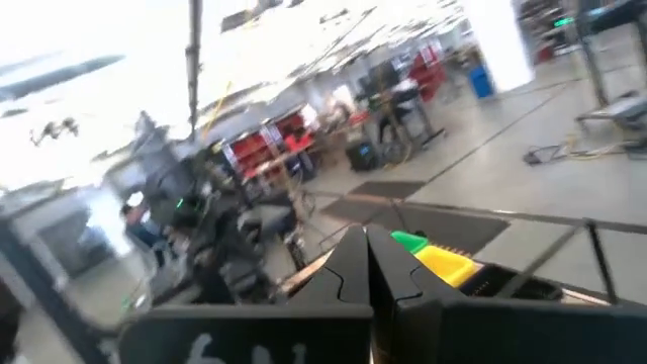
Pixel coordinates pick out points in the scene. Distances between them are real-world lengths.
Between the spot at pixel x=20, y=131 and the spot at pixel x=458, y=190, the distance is 450 cm.
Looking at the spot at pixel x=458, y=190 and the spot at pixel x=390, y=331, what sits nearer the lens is the spot at pixel x=390, y=331.
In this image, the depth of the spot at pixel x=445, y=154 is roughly 423 cm.
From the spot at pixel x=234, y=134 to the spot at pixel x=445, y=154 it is 295 cm.
